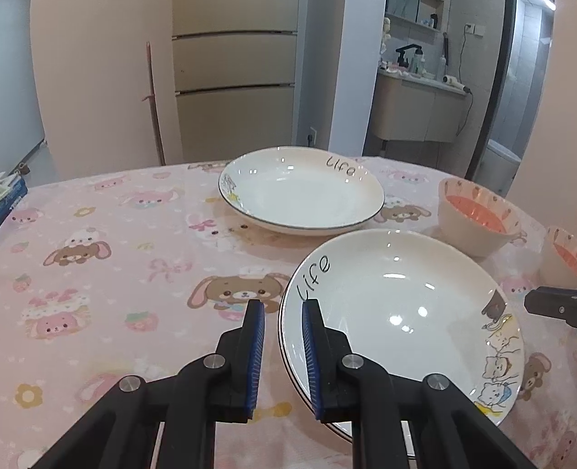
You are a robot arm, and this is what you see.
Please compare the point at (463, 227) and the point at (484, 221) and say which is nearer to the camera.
the point at (463, 227)
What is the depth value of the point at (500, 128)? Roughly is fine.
2.37 m
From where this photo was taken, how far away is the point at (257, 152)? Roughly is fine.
0.39 m
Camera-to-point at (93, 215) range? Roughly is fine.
0.30 m
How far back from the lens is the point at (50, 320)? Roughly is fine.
0.18 m
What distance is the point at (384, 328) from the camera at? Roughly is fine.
0.21 m
